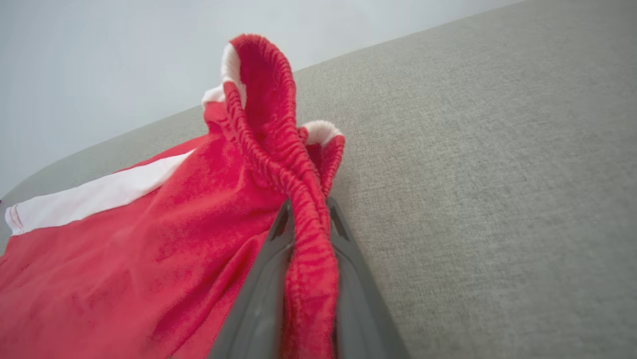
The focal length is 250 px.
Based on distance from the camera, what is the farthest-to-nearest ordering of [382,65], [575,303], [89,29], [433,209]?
[89,29] > [382,65] > [433,209] > [575,303]

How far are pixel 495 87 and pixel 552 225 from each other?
0.11 metres

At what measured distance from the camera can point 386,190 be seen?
0.13 m

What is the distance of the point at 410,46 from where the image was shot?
254 mm

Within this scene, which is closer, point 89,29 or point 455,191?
point 455,191

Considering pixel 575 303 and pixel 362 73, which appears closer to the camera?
pixel 575 303

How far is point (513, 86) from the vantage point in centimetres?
15.8

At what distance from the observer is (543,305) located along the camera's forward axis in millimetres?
84

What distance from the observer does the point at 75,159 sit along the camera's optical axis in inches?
14.29

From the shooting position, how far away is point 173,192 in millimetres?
144

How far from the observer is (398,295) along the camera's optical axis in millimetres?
101

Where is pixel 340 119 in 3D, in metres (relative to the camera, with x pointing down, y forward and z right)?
(-0.062, 0.191, 0.016)

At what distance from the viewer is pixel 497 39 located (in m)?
0.21

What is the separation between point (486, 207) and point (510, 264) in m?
0.03

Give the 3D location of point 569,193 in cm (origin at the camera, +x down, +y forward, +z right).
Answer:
(-0.2, 10.4, 11.1)

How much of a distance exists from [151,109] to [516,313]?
0.72 metres

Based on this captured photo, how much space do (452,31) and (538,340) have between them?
0.947 ft

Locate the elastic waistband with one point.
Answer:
[278, 125]
